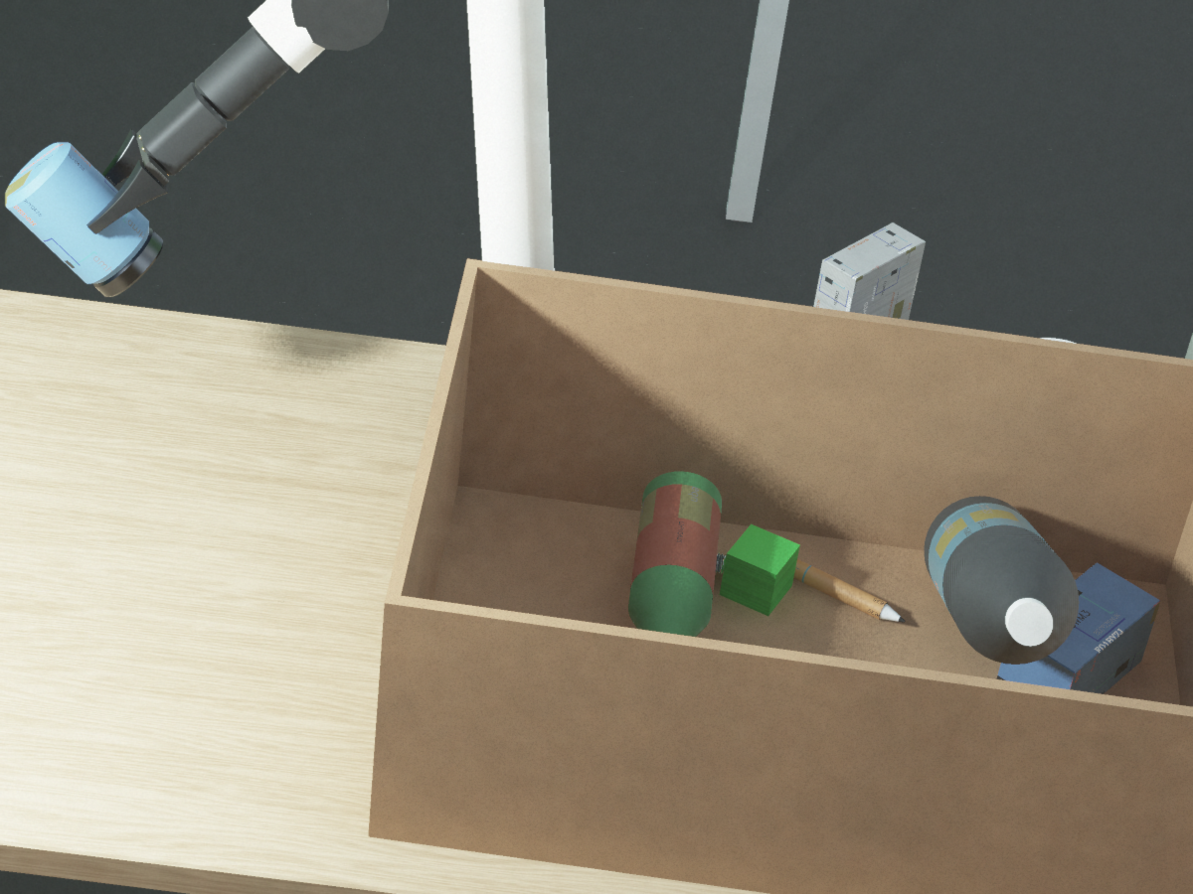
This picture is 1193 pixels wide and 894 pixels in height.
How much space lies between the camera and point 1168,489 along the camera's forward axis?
6.632 ft

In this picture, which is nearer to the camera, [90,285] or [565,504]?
[565,504]

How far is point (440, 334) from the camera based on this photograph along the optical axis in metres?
3.740

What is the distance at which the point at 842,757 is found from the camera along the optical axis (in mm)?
1692

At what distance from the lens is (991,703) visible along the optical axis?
165.0 centimetres

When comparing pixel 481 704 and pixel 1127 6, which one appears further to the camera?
pixel 1127 6

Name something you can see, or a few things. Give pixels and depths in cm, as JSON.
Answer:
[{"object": "bottle", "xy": [676, 554], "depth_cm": 191.4}, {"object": "jar", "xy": [66, 213], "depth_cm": 193.5}]

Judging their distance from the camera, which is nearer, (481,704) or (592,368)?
(481,704)

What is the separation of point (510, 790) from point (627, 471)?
0.395 metres

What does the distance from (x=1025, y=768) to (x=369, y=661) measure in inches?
20.21

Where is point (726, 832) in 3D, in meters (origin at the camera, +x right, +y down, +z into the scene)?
(0.089, 0.264, 1.747)

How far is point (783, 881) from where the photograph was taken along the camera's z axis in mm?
1771

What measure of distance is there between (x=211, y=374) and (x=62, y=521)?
0.737 feet

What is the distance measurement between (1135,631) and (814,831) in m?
0.361

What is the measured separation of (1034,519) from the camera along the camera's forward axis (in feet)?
6.734

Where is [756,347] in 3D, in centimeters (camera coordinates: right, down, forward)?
(12.3, -7.7, 197.4)

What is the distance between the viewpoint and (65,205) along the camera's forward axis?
193.3cm

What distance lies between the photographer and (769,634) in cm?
198.5
